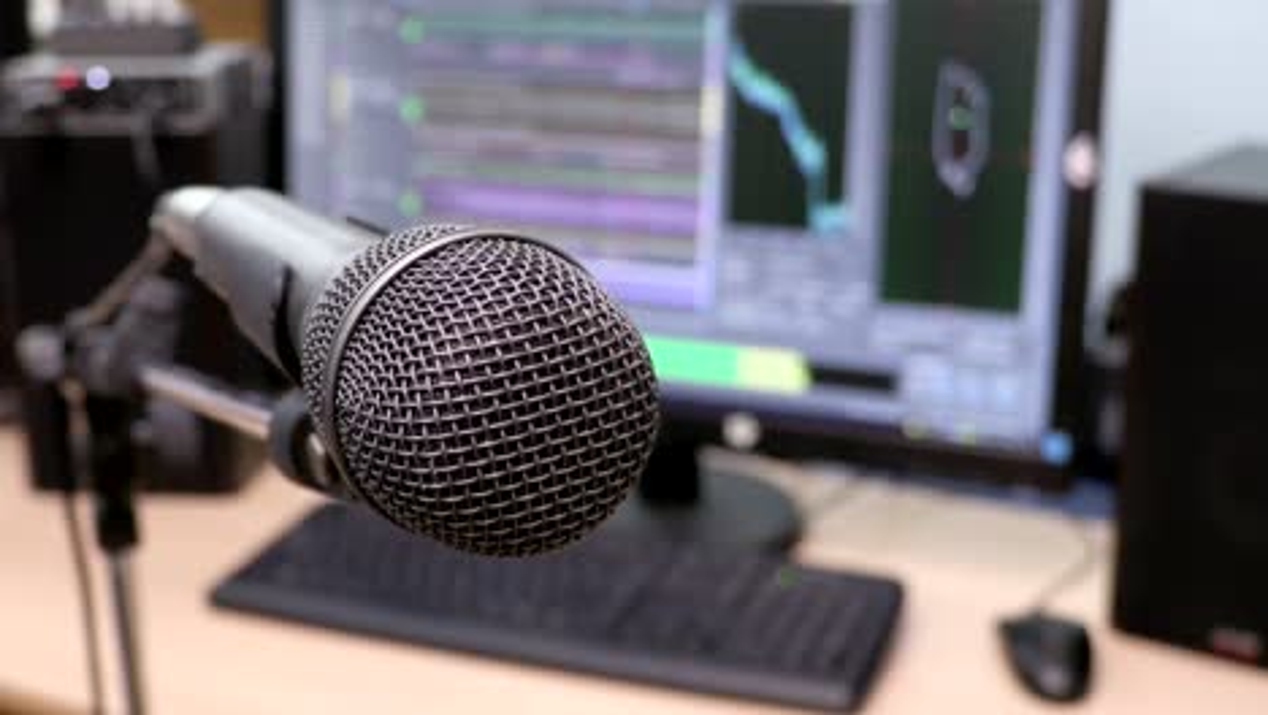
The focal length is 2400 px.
Query: How wide should I open the fingers to get around the computer mouse located at 1049,656?
Result: About 0.06 m, judging by the image.
Query: Of the monitor stand located at 708,505 and the computer mouse located at 1049,656, which lies nearer to the camera?
Result: The computer mouse is nearer.
